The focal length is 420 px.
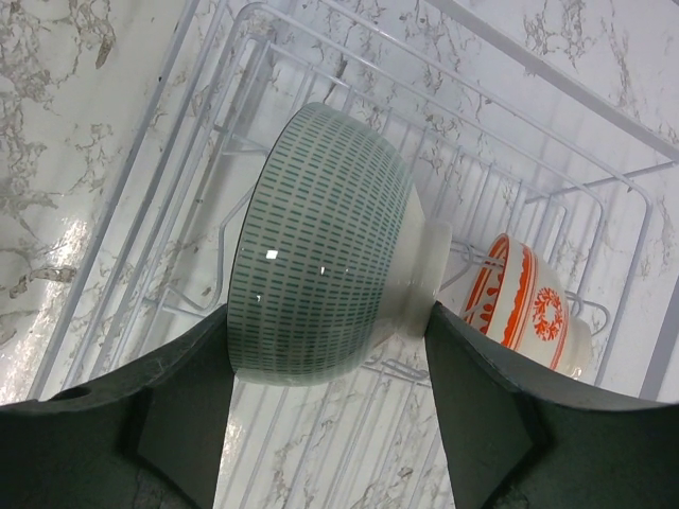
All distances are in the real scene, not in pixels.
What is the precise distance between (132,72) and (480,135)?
9.90 inches

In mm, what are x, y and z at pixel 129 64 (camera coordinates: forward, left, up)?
(251, 127, 117)

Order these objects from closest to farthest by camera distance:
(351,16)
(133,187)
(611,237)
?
(133,187) < (351,16) < (611,237)

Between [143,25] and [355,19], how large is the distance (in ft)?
0.46

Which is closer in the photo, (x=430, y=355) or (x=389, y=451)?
(x=430, y=355)

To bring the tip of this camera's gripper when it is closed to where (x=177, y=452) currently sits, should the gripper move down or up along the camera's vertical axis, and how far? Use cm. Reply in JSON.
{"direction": "down", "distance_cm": 2.1}

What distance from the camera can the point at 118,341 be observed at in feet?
0.85

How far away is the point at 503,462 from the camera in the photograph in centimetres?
7.8

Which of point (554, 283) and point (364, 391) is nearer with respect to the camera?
point (554, 283)

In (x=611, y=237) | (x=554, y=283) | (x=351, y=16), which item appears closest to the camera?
(x=554, y=283)

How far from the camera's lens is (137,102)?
10.00 inches

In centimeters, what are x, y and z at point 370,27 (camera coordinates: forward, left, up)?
(29.0, -2.3, 16.1)

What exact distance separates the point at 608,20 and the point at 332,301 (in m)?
0.40

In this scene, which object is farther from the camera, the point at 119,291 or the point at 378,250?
the point at 119,291

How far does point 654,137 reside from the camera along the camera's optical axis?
0.23m

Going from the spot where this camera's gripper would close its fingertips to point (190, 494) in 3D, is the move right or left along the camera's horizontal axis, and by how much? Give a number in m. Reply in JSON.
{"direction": "left", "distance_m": 0.032}

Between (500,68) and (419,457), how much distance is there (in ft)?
1.04

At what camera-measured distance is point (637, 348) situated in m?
0.39

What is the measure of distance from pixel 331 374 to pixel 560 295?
0.14 metres

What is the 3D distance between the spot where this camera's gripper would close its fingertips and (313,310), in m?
0.03

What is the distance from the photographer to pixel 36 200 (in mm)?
241

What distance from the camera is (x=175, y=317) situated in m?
0.27

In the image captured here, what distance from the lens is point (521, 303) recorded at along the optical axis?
19.6cm

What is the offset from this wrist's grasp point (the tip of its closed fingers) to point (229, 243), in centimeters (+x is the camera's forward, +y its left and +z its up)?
(12.6, 7.0, 2.9)

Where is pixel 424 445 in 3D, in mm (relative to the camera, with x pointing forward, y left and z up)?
(328, -69, -151)

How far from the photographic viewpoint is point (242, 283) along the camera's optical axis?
0.12 meters

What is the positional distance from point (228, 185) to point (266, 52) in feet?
0.30
